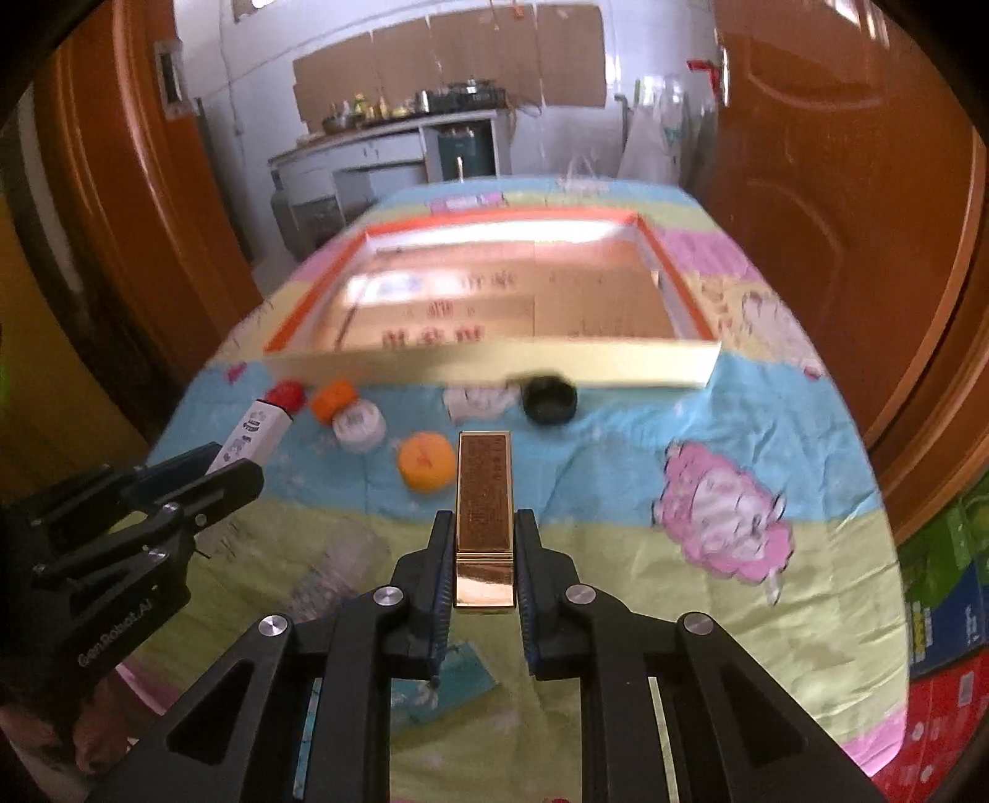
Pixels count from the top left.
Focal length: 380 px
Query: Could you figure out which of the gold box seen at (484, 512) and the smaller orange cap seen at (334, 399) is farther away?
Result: smaller orange cap
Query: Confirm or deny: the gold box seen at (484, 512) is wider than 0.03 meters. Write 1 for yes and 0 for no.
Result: 0
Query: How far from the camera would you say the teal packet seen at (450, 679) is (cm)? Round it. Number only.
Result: 12
